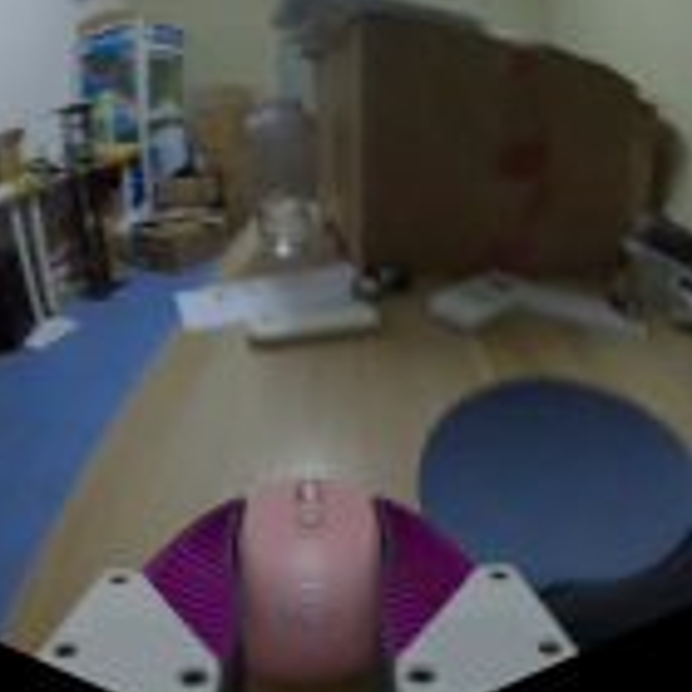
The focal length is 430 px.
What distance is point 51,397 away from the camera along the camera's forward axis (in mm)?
1383

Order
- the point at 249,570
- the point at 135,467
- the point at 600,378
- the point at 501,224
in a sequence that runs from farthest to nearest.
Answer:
1. the point at 501,224
2. the point at 600,378
3. the point at 135,467
4. the point at 249,570

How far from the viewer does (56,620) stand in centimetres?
14.1

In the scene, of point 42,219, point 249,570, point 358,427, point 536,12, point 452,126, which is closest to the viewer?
point 249,570

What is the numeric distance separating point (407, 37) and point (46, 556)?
546 mm

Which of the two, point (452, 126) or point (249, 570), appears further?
point (452, 126)

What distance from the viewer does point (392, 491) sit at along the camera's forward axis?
0.24 metres

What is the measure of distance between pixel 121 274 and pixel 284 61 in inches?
87.37

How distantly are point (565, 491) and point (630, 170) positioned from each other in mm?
513

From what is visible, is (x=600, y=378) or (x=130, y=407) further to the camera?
(x=600, y=378)

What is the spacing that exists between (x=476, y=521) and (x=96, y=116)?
3421 mm

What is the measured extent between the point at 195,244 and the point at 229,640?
9.120 feet

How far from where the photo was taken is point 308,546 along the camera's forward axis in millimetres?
122

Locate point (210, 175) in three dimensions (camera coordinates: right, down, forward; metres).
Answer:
(-0.975, -1.256, 2.889)

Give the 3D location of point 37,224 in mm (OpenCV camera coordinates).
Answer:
(-1622, -648, 1799)

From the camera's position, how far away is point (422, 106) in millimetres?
417

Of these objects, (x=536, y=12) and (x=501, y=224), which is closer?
(x=501, y=224)

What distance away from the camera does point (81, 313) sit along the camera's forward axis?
2.02 m

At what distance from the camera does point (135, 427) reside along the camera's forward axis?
10.86 inches

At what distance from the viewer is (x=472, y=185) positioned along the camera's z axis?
1.545 feet

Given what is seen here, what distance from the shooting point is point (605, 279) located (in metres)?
0.57

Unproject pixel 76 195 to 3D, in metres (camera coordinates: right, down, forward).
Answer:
(-1.533, -0.878, 2.033)

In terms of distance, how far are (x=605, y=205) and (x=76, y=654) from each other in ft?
2.21
